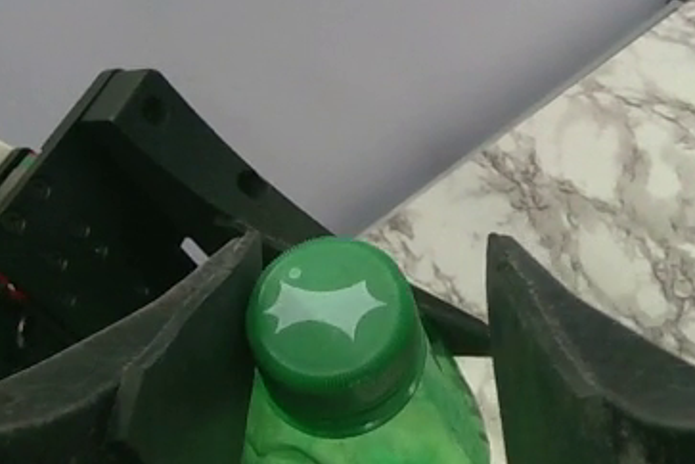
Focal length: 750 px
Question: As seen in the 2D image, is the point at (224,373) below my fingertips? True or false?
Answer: True.

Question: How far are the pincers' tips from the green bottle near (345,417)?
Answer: Roughly 3.4 centimetres.

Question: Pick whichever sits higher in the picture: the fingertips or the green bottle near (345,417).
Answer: The fingertips.

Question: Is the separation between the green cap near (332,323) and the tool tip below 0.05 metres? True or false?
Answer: True.

